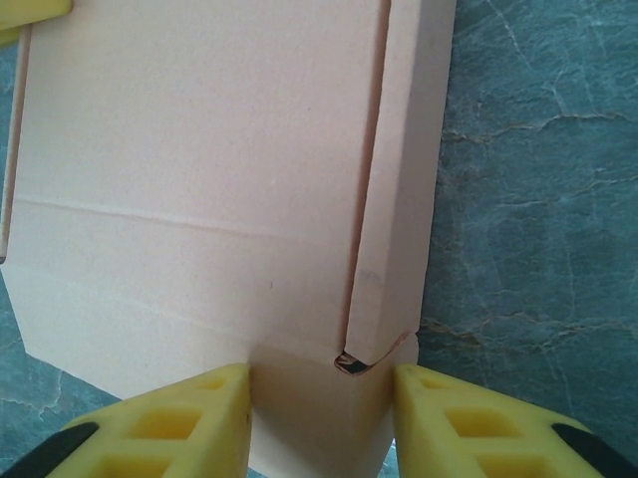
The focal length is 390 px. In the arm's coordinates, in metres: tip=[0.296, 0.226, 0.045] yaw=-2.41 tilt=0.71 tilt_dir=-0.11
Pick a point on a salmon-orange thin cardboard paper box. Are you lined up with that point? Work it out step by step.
Salmon-orange thin cardboard paper box: at (222, 163)
Where the gripper would land if lowered straight down: (324, 382)
Offset right in the image ≈ -0.023 m
Offset up in the image ≈ 0.053 m
Image right, in the arm's axes = (cos(yaw), sin(yaw)) = (cos(-2.41), sin(-2.41)) = (-0.744, -0.668)
Image up, in the arm's axes = (-sin(yaw), cos(yaw)) = (0.668, -0.744)
Move = offset right × image right + offset up × image up = -0.023 × (-0.744, -0.668) + 0.053 × (0.668, -0.744) = (0.053, -0.024) m
New position = tip + move = (0.296, 0.226) + (0.053, -0.024) = (0.349, 0.202) m
Distance to move = √(0.053² + (-0.024)²) = 0.058 m
Lined up (within 0.02 m)? 0.058 ≥ 0.02, so no
